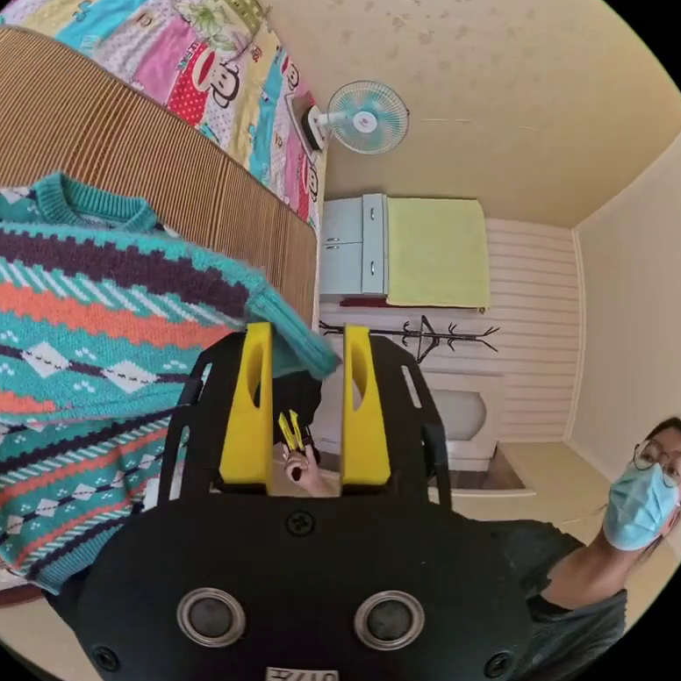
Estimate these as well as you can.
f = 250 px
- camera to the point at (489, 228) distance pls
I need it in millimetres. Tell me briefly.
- From where the picture was taken, the point at (489, 228) is about 2148 millimetres away.
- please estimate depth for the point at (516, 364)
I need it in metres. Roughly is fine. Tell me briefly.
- The camera is separated from the point at (516, 364) by 2.14 metres.
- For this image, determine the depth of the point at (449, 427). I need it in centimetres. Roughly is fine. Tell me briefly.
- Along the camera's viewing axis, the point at (449, 427) is 229 centimetres out.
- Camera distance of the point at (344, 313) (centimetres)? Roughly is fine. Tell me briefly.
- The camera is separated from the point at (344, 313) by 263 centimetres.
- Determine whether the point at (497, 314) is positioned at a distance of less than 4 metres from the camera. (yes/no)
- Yes.
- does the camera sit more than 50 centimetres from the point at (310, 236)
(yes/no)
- Yes.
